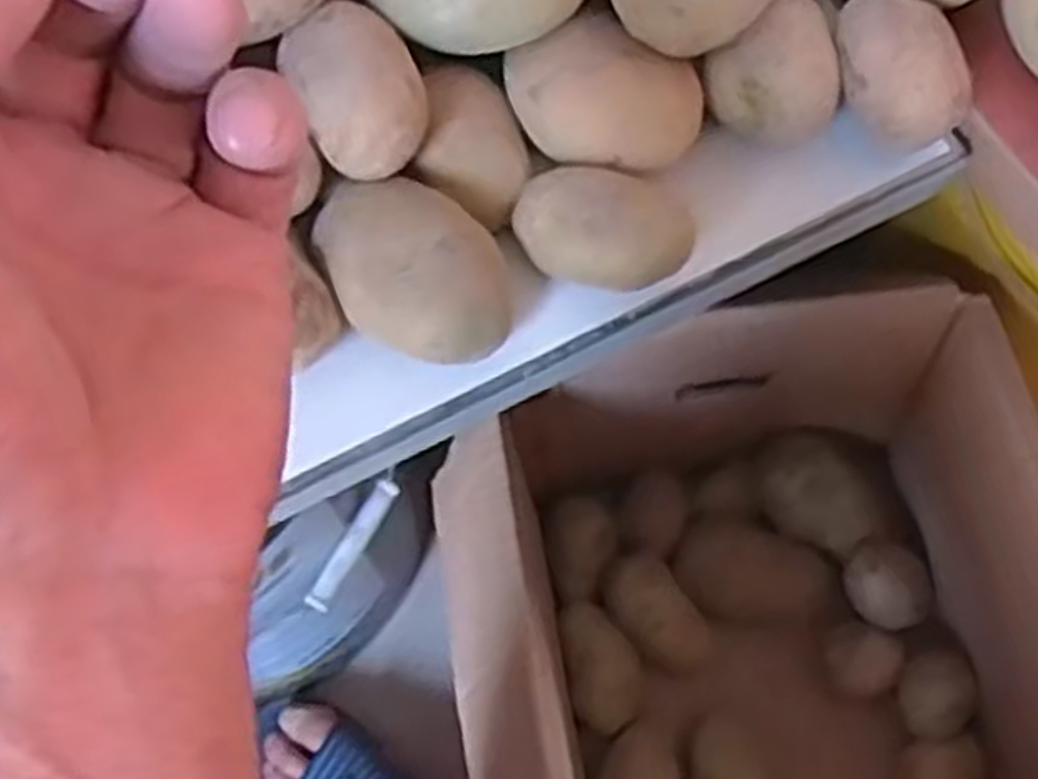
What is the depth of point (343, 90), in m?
0.423
